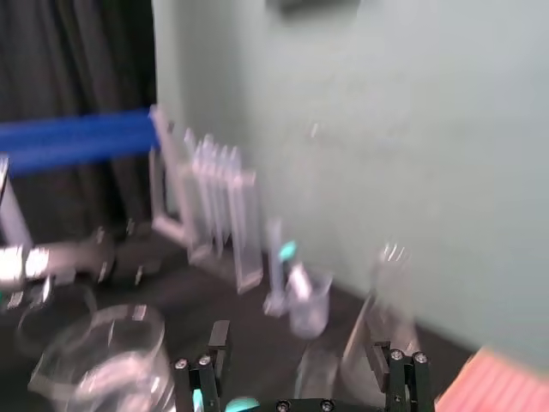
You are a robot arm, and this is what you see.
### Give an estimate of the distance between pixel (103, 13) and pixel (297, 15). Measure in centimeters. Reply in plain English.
That's roughly 45.8 cm.

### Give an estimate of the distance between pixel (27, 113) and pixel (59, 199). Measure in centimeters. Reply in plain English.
That's roughly 29.1 cm.

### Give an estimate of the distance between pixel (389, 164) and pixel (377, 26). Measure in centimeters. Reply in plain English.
That's roughly 28.1 cm.

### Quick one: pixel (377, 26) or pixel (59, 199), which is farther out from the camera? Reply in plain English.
Pixel (59, 199) sits farther back.

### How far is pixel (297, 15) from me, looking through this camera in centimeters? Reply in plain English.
The depth is 80.5 cm.

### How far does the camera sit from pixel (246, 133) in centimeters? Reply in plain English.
That's 113.0 cm.

